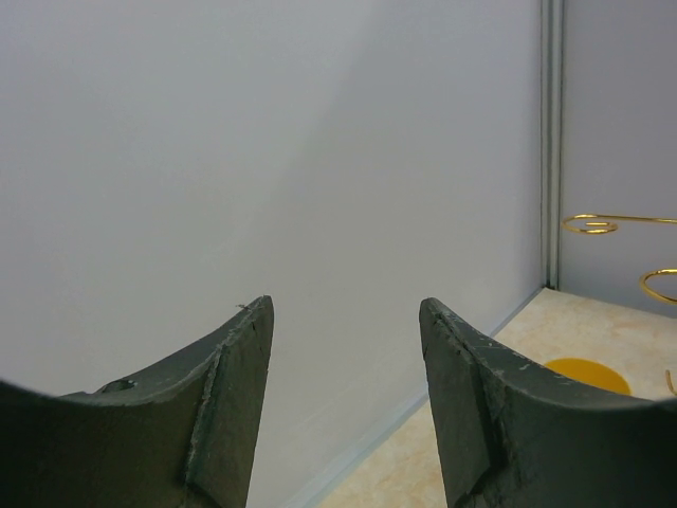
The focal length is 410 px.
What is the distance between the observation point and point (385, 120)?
0.512m

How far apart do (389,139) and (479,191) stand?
23.0 cm

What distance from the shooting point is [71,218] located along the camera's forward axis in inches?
12.41

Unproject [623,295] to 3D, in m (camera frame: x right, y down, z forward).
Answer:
(0.550, 0.081, 0.805)

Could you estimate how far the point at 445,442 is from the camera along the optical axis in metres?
0.110

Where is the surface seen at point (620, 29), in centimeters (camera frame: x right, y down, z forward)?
(43.9, -35.8, 64.9)

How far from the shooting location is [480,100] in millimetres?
635

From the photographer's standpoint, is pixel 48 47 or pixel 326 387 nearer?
pixel 48 47

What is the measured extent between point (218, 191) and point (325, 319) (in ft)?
0.672

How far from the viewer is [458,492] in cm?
9.7

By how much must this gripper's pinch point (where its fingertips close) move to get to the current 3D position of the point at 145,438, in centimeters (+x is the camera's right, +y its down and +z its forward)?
(-2.9, 0.7, -9.2)

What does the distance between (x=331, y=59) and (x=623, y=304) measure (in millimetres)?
742

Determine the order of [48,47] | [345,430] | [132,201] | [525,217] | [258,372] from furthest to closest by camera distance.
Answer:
[525,217] → [345,430] → [132,201] → [48,47] → [258,372]

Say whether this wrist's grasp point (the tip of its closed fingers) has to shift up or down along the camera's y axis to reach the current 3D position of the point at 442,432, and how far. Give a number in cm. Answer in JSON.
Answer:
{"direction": "down", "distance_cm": 3.0}

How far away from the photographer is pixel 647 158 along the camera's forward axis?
2.258 feet

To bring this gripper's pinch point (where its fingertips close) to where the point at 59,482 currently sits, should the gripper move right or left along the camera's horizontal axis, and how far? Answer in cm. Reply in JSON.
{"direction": "left", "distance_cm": 3.3}

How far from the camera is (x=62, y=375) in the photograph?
0.331 meters

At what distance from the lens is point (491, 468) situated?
0.248 ft

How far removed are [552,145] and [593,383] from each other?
517mm

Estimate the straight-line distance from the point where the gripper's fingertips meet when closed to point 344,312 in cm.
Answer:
38.0

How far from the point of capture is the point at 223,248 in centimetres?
40.3

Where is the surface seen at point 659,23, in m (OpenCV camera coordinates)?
(0.473, -0.346, 0.614)

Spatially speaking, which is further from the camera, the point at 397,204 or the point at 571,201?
the point at 571,201

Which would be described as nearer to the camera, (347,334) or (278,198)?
(278,198)

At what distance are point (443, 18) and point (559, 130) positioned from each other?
0.355 metres

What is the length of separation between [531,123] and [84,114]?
28.03 inches

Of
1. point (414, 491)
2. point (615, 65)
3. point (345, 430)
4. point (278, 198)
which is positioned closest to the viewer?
point (278, 198)
